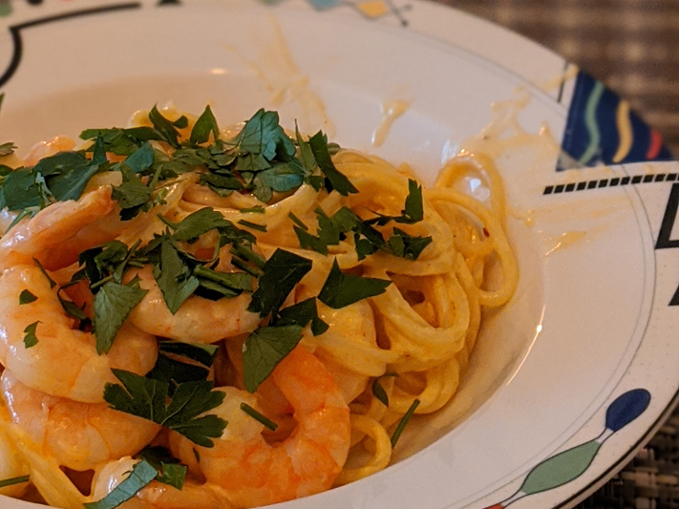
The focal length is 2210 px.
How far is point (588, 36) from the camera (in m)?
0.723
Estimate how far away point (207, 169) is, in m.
0.550
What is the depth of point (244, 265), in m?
0.519
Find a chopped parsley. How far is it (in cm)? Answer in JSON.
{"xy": [169, 404], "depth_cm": 50.4}
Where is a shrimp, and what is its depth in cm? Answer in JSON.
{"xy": [285, 458], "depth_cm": 49.8}
